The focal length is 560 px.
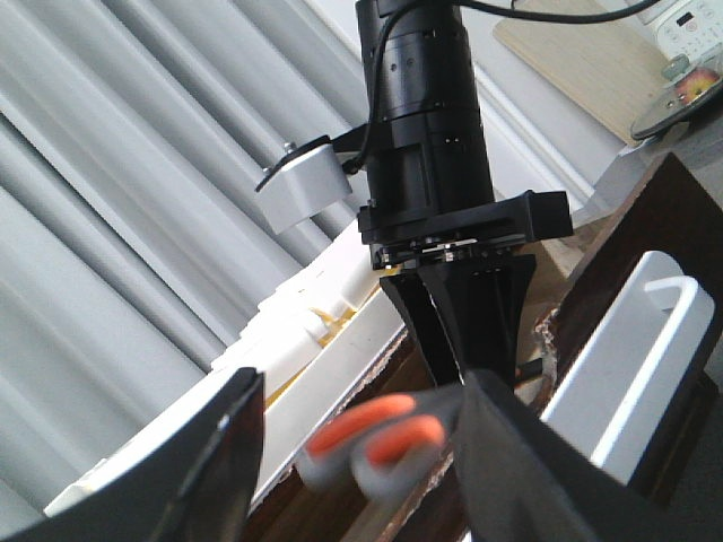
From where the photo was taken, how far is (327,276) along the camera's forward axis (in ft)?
1.228

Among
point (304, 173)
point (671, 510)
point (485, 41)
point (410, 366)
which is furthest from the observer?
point (485, 41)

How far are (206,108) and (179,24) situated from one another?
0.161 metres

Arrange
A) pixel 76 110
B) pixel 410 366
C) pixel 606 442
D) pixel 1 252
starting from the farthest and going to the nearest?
pixel 76 110 → pixel 1 252 → pixel 410 366 → pixel 606 442

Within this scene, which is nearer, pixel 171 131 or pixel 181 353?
pixel 181 353

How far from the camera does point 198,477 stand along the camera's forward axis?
7.2 centimetres

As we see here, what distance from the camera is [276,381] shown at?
1.018 ft

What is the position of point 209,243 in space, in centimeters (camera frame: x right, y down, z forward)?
(-23.3, -0.8, 85.1)

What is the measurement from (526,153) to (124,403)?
0.841 metres

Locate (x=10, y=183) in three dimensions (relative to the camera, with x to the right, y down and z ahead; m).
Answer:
(-0.487, -0.090, 0.780)

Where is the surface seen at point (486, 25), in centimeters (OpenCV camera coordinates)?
(26.3, -47.3, 118.9)

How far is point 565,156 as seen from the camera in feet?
3.803

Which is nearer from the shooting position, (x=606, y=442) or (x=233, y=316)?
(x=606, y=442)

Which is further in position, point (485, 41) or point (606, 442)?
point (485, 41)

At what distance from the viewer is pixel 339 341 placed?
32.8 centimetres

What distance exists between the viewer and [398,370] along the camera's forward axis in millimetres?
326

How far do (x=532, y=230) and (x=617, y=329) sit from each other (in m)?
0.075

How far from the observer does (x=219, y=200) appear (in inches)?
33.63

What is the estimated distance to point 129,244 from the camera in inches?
31.47

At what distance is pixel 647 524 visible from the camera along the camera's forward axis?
0.065 m

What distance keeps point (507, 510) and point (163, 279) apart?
783 mm

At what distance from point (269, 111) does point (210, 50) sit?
14.1 cm

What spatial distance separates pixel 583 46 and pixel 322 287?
1095 millimetres
